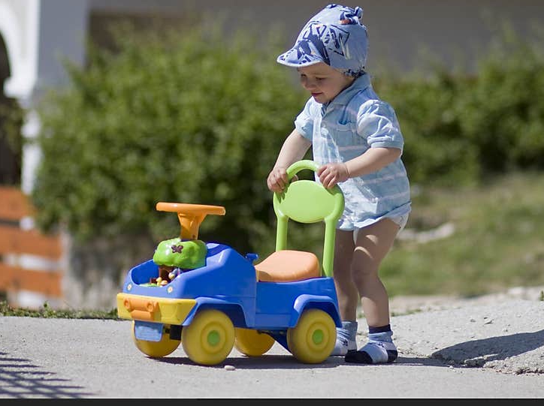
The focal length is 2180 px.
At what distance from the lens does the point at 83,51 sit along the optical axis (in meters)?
24.5

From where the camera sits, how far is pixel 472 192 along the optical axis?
2524 centimetres

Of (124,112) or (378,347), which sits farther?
(124,112)

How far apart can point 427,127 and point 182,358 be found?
16.3 meters

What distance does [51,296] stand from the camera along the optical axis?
23773 mm

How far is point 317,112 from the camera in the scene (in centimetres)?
996

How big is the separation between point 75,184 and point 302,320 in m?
12.7

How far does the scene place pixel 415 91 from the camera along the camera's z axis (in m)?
25.6

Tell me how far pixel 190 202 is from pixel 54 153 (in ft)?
9.09

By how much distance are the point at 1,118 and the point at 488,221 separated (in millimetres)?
10459

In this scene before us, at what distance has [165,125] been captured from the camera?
2075 cm

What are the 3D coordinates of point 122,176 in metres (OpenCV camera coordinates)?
(-1.44, -0.25, 20.99)

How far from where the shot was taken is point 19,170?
32.2 m

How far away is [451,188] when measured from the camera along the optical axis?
2585 centimetres

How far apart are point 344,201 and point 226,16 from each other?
16.5 m

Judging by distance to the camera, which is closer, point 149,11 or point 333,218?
point 333,218

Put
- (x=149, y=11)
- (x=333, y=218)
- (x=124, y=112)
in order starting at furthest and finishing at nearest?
(x=149, y=11) → (x=124, y=112) → (x=333, y=218)

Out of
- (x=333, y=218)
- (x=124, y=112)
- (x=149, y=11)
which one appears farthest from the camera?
(x=149, y=11)

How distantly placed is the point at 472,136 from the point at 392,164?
16.2 meters

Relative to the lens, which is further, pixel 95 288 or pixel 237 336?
pixel 95 288

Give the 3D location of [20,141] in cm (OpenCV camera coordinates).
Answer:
(-279, -69, 2424)

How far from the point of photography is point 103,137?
70.2 ft

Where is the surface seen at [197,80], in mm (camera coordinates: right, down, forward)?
(-724, -1198, 21316)
